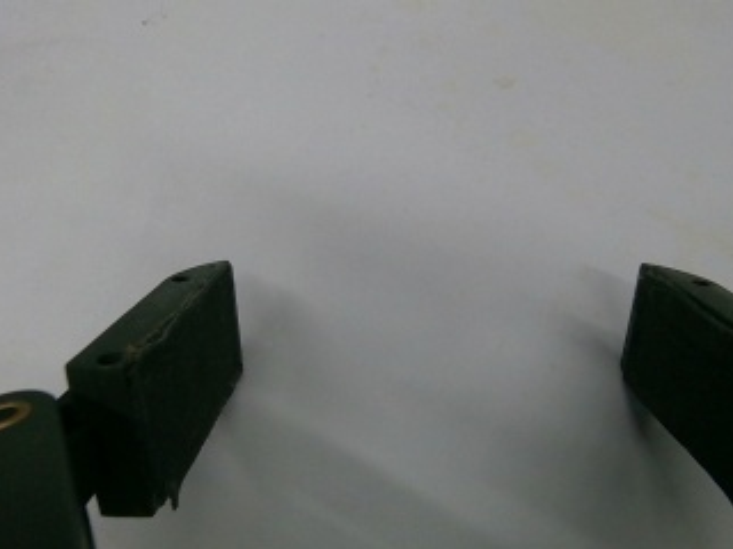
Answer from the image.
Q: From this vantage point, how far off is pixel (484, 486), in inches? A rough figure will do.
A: About 4in.
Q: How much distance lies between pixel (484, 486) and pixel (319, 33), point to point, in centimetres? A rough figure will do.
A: About 14cm.
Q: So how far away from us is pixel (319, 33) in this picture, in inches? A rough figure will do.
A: About 6in.
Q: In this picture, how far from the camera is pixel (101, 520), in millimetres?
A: About 89mm.
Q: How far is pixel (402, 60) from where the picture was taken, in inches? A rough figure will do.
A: About 6in.
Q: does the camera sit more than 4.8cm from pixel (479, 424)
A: Yes.
